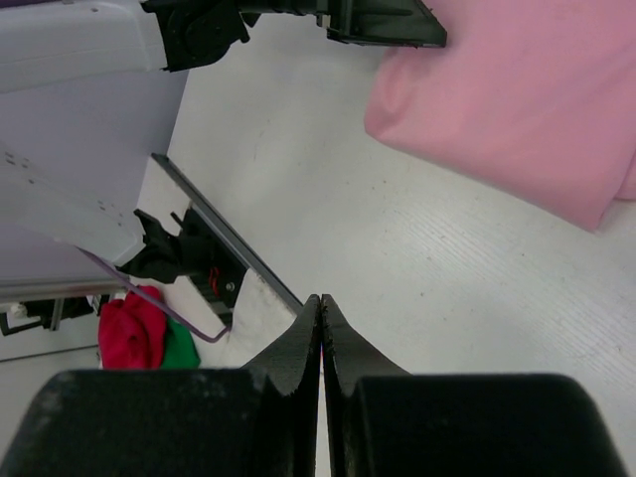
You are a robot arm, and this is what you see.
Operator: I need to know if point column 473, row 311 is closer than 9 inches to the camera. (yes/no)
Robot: no
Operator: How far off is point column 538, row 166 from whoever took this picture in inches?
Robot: 11.1
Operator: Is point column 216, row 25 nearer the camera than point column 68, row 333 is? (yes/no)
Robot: yes
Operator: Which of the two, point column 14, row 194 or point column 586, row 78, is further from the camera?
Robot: point column 14, row 194
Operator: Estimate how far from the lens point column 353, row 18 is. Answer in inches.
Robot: 12.8
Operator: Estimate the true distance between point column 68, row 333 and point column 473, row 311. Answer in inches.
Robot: 124.1
